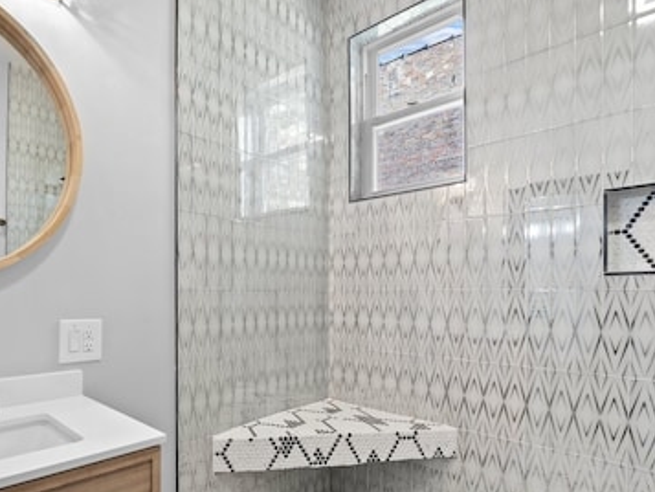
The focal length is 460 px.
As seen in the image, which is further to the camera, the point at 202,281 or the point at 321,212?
the point at 321,212

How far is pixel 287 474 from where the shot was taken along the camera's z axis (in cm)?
203

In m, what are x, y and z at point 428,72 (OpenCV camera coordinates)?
(0.41, -0.75, 2.30)

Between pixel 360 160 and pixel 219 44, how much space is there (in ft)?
2.85

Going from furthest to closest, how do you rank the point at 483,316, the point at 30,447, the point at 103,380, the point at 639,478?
1. the point at 483,316
2. the point at 639,478
3. the point at 103,380
4. the point at 30,447

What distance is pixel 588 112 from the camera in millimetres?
1802

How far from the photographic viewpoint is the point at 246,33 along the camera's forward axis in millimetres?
2034

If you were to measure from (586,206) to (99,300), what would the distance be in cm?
164

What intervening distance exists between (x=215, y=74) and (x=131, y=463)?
1500 millimetres

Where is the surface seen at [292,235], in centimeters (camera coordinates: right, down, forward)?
(-18, -4, 218)

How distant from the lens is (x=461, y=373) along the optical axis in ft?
6.40

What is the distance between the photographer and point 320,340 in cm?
230

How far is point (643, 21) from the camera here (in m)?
1.75

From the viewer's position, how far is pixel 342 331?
7.58 feet

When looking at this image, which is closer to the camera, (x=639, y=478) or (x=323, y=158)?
(x=639, y=478)

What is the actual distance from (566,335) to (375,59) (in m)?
1.52

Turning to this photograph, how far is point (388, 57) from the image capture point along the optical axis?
2.43 meters

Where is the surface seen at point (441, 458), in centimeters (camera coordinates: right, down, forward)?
(45, 87, 192)

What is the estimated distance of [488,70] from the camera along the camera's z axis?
6.64ft

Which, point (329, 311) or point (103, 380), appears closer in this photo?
point (103, 380)

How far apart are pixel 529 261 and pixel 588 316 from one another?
26 cm

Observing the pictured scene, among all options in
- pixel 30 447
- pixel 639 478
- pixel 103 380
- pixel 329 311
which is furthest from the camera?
pixel 329 311

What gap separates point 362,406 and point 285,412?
39 cm
